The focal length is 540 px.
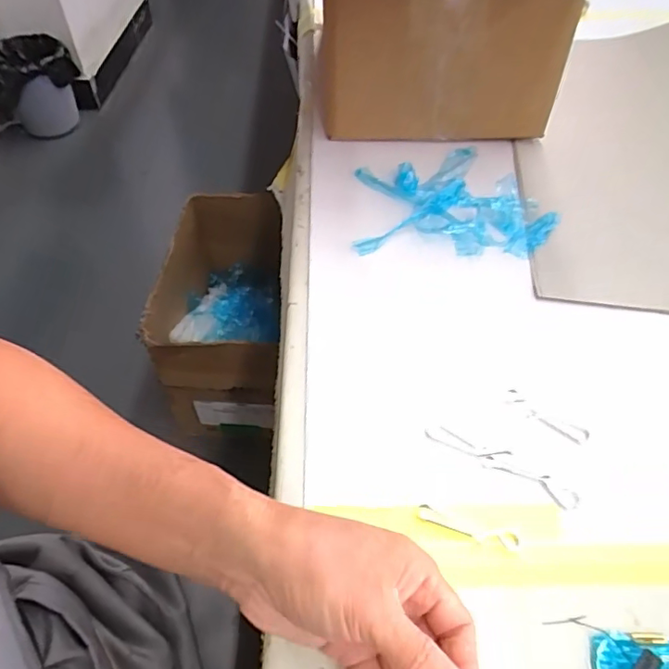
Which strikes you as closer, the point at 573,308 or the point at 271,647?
the point at 271,647

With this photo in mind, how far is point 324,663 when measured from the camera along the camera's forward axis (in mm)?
293

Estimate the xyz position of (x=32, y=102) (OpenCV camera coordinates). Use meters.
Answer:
(-1.009, -0.776, 1.809)

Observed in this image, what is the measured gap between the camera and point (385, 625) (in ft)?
0.76

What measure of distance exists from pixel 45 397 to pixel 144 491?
0.09m

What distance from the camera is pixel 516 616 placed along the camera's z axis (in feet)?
1.02

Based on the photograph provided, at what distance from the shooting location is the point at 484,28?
0.54 m

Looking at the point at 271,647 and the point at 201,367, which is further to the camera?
the point at 201,367

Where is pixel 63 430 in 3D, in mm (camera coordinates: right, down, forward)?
(-143, 50, 284)

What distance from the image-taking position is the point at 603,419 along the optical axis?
15.54 inches

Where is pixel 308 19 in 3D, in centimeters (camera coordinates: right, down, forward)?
(-4.2, -50.3, 86.4)

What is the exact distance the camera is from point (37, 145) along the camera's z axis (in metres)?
2.13

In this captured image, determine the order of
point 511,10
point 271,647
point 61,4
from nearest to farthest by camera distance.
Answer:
1. point 271,647
2. point 511,10
3. point 61,4

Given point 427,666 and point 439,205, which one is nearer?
point 427,666

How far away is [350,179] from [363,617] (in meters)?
0.46

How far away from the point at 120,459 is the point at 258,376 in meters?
0.76

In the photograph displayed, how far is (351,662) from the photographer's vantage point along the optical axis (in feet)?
0.89

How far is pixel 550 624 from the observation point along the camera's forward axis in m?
0.31

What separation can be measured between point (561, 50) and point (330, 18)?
240 millimetres

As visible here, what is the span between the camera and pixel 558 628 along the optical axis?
1.009 ft

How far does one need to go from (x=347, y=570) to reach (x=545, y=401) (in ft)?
0.74

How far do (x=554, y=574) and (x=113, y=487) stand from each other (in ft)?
0.85

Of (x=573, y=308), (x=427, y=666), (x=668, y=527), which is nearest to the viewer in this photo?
(x=427, y=666)
